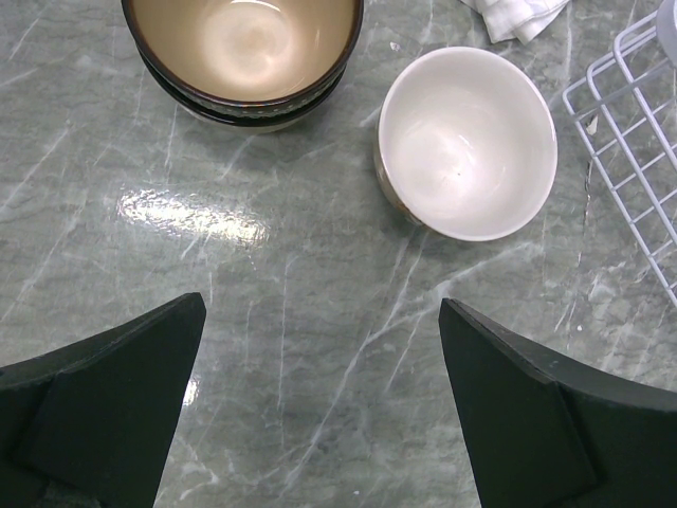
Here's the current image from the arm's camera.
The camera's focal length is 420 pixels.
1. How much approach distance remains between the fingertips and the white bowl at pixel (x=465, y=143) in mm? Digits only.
164
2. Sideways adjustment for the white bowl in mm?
right: 94
